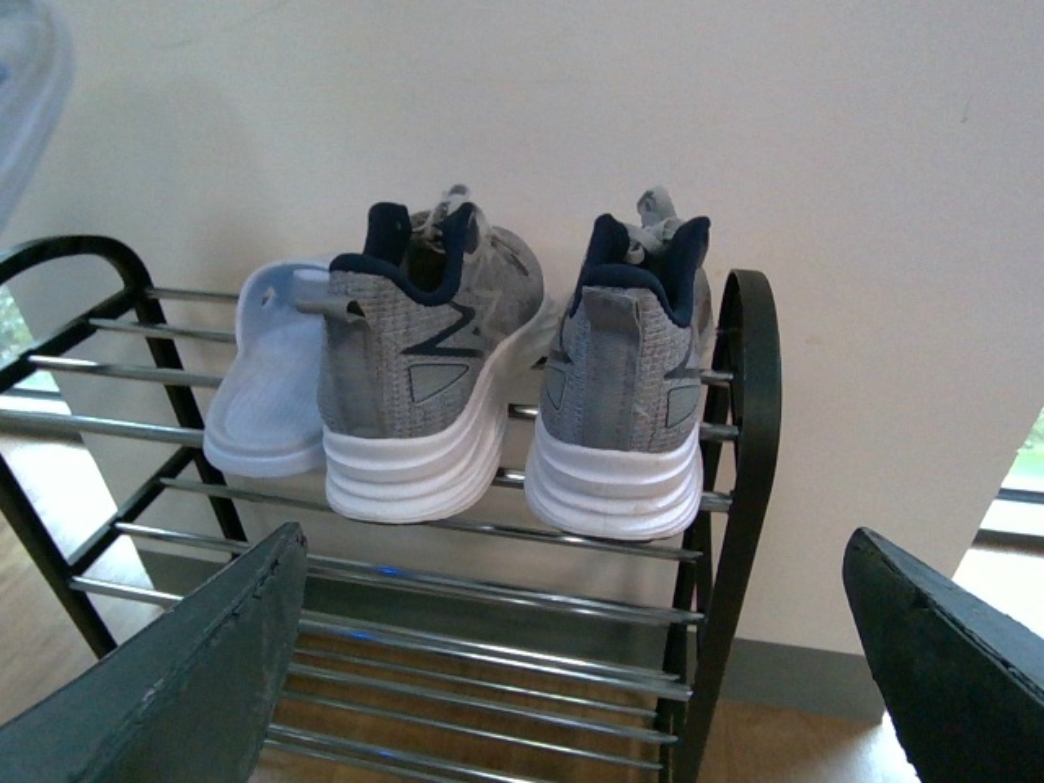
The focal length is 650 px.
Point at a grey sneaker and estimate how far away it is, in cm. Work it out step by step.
Position in the image: (614, 465)
Edges: (609, 536), (631, 227)
Size in the image = sqrt((631 - 609)^2 + (536 - 227)^2) = 310 px
Real size ≈ 14.2 cm
Distance = focal length * real size / size in the image = 650 * 14.2 / 310 = 29.8 cm
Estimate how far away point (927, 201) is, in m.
0.461
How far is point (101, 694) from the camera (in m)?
0.065
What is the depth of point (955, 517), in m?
0.581
